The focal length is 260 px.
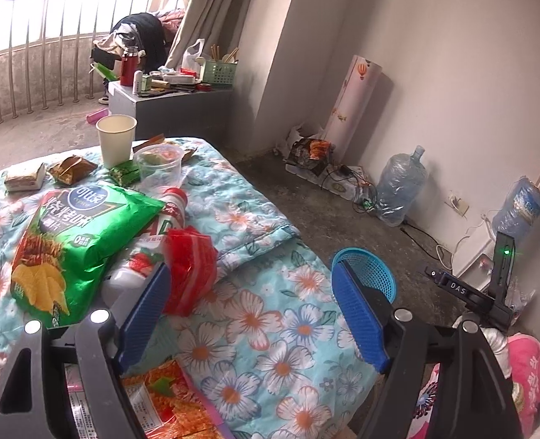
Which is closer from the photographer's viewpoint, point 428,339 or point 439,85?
point 428,339

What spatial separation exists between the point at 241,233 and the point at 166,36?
1.55 meters

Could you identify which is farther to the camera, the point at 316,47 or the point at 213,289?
the point at 316,47

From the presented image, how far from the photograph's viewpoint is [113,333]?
0.07m

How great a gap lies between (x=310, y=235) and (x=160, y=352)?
1028 mm

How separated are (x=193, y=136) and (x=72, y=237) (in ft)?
3.76

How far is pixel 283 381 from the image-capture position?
246mm

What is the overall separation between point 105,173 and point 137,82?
0.76 m

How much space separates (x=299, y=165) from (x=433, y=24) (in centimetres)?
128.9

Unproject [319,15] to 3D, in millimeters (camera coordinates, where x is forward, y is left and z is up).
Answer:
(1122, -317, 1182)

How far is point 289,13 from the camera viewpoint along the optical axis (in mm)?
984

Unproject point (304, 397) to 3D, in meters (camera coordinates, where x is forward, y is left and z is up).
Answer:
(0.234, -0.042, -0.201)

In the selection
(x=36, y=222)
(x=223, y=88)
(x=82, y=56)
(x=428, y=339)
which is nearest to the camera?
(x=428, y=339)

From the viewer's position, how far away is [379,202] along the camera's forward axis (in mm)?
1484

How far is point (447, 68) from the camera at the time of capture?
1057 millimetres

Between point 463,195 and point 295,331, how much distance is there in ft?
5.33

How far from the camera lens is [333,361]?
0.887 feet

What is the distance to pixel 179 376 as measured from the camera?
212 mm

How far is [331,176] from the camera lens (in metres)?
1.50

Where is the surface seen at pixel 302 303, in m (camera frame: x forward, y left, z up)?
(0.331, -0.044, -0.113)

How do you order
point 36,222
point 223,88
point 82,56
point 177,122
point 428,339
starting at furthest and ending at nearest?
point 82,56 → point 223,88 → point 177,122 → point 36,222 → point 428,339

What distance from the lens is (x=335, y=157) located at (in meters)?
1.61

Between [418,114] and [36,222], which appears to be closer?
[36,222]
